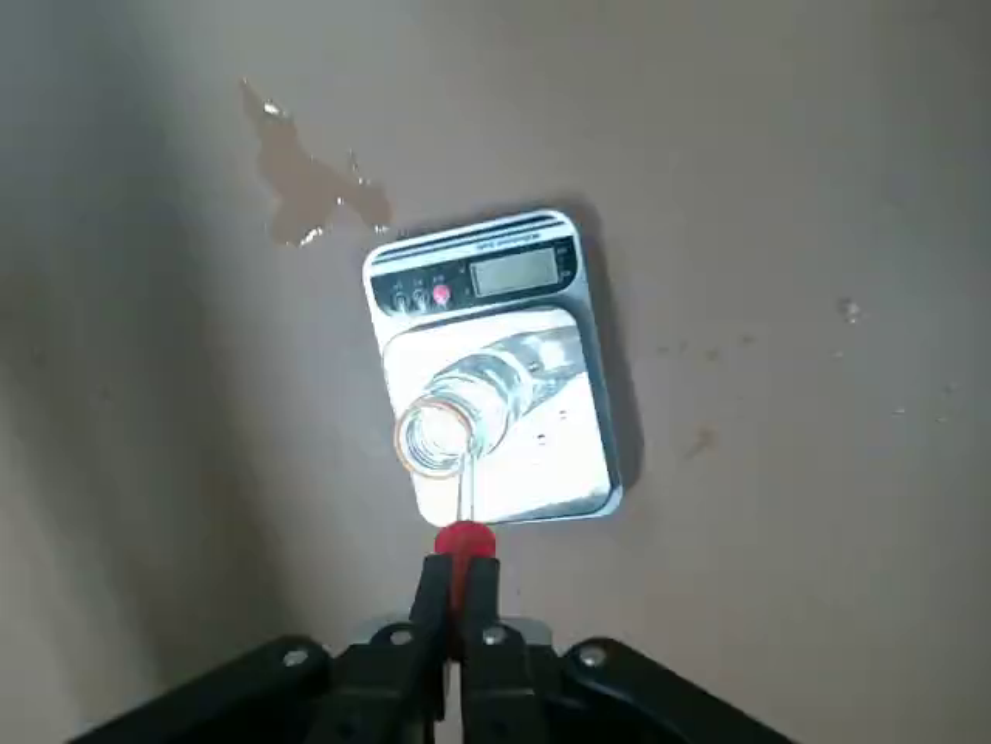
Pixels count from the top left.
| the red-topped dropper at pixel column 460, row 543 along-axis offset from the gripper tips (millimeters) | 6 |
